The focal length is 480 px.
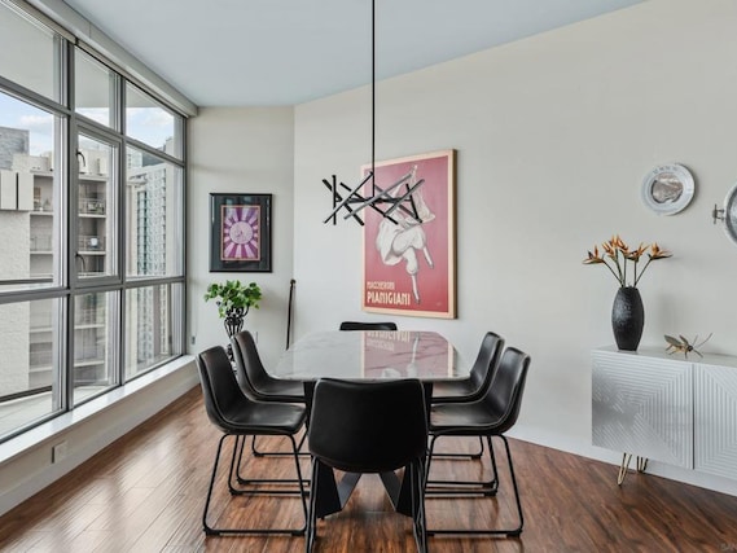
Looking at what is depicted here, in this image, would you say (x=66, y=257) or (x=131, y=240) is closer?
(x=66, y=257)

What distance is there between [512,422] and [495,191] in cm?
209

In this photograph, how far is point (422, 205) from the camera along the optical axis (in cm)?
432

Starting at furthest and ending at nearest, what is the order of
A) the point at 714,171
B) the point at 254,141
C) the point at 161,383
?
the point at 254,141
the point at 161,383
the point at 714,171

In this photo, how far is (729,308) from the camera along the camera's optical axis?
285 centimetres

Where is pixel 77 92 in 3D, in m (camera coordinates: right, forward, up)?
(-2.13, 3.55, 1.35)

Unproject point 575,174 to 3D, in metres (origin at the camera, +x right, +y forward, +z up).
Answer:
(1.50, 3.48, 0.74)

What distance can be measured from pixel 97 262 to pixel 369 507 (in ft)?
9.18

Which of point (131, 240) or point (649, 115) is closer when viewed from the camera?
point (649, 115)

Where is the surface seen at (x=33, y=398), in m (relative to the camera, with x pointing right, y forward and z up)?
(-2.16, 3.12, -0.78)

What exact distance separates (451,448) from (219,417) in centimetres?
183

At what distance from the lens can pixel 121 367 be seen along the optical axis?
411 centimetres

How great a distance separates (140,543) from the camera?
91.5 inches

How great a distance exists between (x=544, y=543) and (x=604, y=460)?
1252 mm

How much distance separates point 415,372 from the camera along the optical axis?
2.32 meters

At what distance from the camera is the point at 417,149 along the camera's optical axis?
4386 millimetres

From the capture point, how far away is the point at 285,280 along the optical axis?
542 centimetres

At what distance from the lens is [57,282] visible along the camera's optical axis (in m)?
3.32

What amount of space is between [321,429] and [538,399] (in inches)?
87.7

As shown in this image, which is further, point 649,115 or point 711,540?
point 649,115

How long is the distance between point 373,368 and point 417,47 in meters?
2.77

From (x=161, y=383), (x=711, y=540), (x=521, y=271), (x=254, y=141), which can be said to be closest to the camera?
(x=711, y=540)

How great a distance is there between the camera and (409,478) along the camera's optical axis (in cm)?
254
